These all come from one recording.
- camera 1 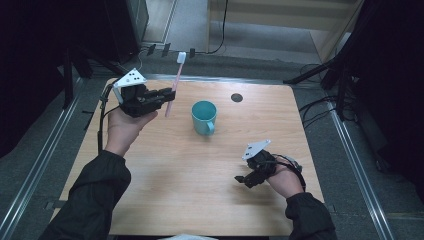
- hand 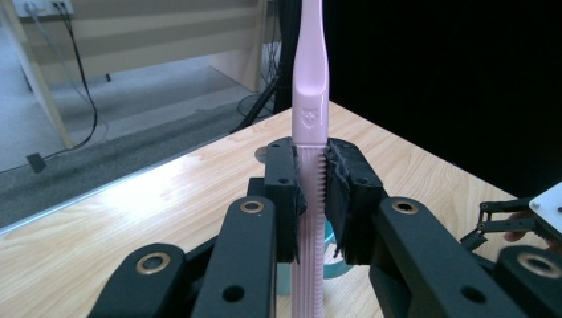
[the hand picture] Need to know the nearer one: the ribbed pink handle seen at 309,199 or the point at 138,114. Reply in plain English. The ribbed pink handle seen at 309,199 is nearer.
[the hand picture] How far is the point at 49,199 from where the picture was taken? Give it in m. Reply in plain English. Somewhere near 1.14 metres.
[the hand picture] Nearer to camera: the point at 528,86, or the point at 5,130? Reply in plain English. Looks like the point at 528,86.
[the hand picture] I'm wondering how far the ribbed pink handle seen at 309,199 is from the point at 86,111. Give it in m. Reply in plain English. Straight line: 1.90 metres.
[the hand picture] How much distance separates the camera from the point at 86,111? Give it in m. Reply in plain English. The point at 86,111 sits about 1.61 metres away.
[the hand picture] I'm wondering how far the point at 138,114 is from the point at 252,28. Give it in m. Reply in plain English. About 0.87 metres, straight-line.
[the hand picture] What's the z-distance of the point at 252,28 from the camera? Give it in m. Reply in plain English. I'd estimate 1.82 metres.
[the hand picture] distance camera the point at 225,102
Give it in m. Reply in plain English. Somewhere near 1.91 metres.
